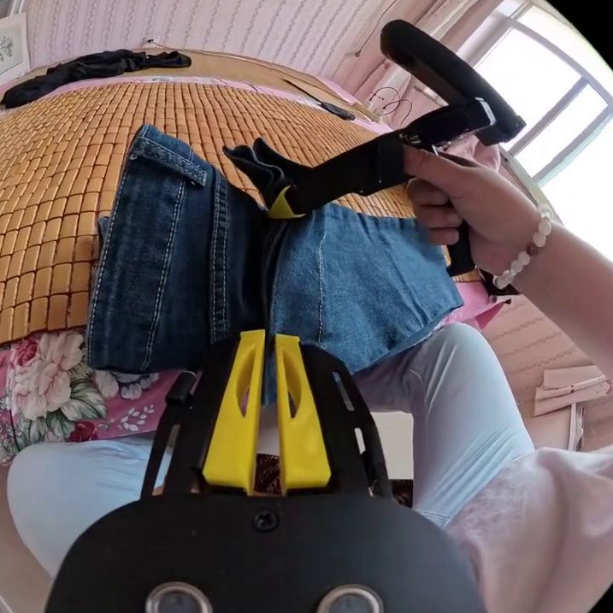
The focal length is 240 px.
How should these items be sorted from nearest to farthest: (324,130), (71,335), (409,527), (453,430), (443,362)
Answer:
(409,527) < (71,335) < (453,430) < (443,362) < (324,130)

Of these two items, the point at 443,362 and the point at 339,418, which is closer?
the point at 339,418

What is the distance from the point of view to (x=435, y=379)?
16.39 inches

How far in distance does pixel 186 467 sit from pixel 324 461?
4.1 centimetres

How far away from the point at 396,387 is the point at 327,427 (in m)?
0.54

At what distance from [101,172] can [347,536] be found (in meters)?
0.50

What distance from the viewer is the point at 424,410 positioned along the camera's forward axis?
0.39m

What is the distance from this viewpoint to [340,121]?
86.6cm

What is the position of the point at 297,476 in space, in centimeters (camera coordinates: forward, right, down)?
(5.7, -0.2, 4.7)

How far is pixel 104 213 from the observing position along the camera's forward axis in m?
0.25

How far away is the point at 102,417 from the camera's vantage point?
17.6cm

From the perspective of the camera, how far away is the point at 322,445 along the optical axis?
6.7 centimetres

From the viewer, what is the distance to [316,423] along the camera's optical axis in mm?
74

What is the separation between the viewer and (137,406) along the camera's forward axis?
19.9 cm

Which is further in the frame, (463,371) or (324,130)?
(324,130)

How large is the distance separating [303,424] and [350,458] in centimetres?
1.9

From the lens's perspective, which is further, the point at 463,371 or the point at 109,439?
the point at 463,371

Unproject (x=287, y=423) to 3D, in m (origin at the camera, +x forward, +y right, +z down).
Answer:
(0.074, -0.006, 0.038)

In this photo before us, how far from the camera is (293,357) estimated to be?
10.4cm

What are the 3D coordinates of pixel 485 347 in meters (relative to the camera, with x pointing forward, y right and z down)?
(0.427, 0.376, 0.074)

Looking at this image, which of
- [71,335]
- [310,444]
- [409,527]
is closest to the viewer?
[409,527]

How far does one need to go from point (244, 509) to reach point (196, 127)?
0.65 meters

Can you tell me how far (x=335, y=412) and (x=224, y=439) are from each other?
0.04 m
